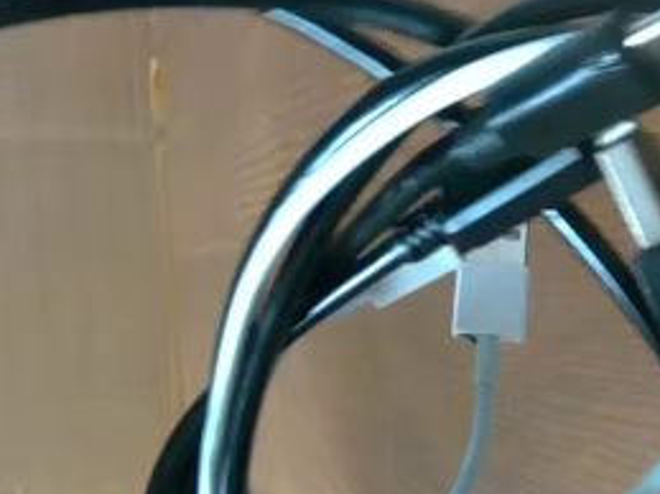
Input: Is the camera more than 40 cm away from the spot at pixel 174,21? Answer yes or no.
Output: yes
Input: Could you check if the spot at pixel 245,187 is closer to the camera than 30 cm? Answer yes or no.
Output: no
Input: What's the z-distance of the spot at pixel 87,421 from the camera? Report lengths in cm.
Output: 89.0 cm
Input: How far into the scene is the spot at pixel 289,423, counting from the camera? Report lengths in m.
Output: 0.558 m
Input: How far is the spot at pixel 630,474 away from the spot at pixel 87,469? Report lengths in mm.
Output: 752 mm
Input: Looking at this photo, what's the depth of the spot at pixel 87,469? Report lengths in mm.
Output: 888 mm
